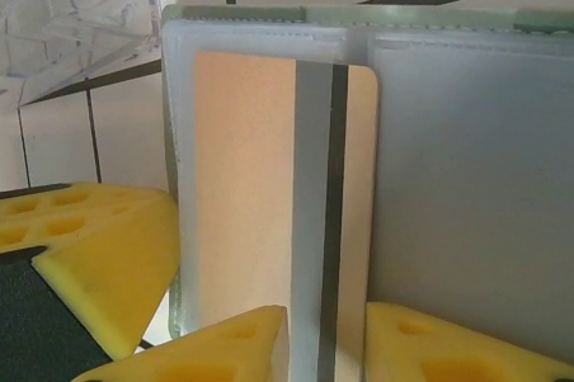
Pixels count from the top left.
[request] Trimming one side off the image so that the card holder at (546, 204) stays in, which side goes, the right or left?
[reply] Left.
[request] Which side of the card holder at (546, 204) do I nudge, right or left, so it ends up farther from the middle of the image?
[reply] Left.
